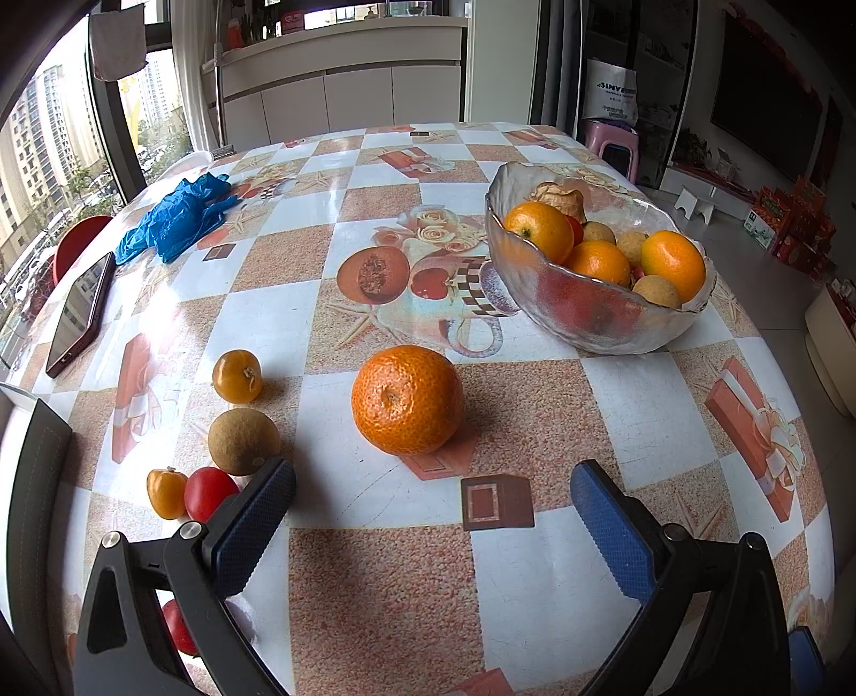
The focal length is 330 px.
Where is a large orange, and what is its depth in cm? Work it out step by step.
Location: (408, 392)
Edge pixels: (351, 400), (463, 400)
Size in the image = 463 − 351 = 112 px
Actual size ≈ 3.6 cm
Depth = focal length × actual size / size in the image = 330 × 3.6 / 112 = 10.6 cm
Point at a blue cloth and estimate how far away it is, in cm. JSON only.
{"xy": [188, 213], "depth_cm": 21.0}
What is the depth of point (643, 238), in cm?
15.0
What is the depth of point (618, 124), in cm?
102.7
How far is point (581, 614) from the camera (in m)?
0.08
